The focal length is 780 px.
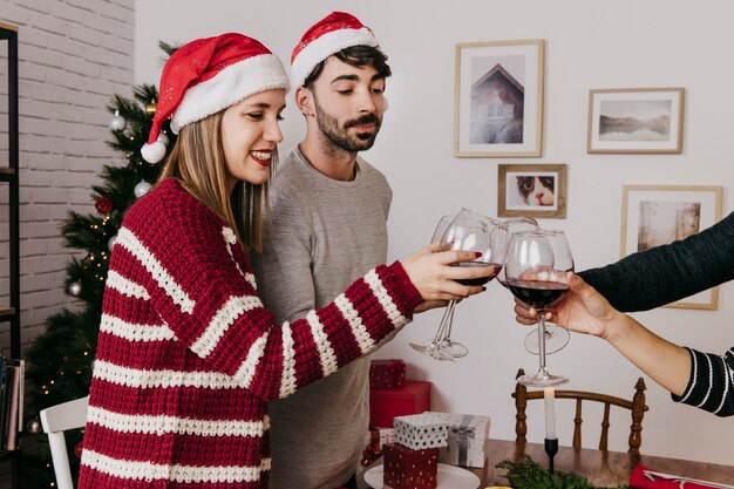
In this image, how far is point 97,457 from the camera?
130 centimetres

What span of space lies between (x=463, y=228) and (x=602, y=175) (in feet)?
7.20

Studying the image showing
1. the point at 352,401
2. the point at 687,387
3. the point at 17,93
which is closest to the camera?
the point at 687,387

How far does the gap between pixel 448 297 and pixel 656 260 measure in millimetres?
754

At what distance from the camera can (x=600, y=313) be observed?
143cm

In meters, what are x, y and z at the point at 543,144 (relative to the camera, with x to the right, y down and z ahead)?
(0.74, -0.42, 3.28)

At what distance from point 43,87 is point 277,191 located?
212cm

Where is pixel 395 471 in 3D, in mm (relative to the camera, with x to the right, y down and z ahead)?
(59, 470, 1612)

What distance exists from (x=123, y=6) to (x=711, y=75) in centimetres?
268

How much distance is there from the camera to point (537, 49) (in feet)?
10.6

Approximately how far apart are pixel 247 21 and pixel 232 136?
94.3 inches

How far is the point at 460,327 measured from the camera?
3.42m

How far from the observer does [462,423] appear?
1782mm

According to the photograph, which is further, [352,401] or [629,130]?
[629,130]

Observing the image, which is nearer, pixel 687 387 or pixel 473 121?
pixel 687 387

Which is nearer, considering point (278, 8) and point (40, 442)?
point (40, 442)

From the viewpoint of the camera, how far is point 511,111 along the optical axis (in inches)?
130

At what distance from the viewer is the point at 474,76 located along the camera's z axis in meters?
3.34

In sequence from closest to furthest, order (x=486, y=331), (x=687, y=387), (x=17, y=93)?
1. (x=687, y=387)
2. (x=17, y=93)
3. (x=486, y=331)

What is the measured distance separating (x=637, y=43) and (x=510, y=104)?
1.81ft

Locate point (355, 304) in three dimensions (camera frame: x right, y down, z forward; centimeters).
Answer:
(-2, 9, 122)

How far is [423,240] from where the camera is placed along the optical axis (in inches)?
135

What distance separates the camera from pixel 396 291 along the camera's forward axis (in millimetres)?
1221
